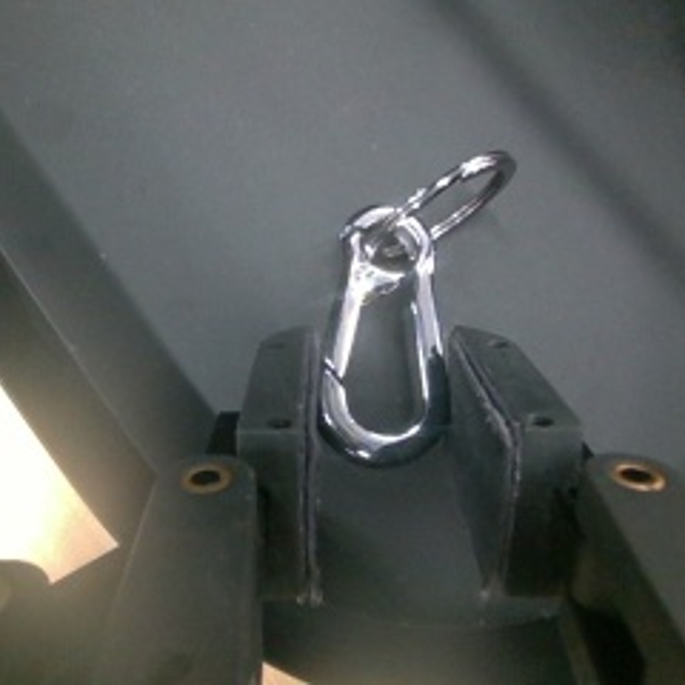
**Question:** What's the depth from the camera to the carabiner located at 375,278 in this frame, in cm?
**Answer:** I'd estimate 11 cm.

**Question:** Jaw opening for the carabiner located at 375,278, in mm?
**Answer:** It's about 19 mm across.

